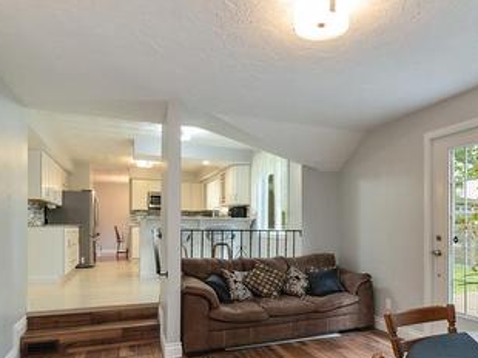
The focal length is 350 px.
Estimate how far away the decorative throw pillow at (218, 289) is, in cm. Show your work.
Endpoints: (209, 274), (230, 302)
Actual size ≈ 38.0 cm
Size in pixels = √((230 − 209)² + (302 − 274)²) = 35 px
Depth = focal length × actual size ÷ size in pixels = 350 × 38.0 ÷ 35 = 380.0 cm
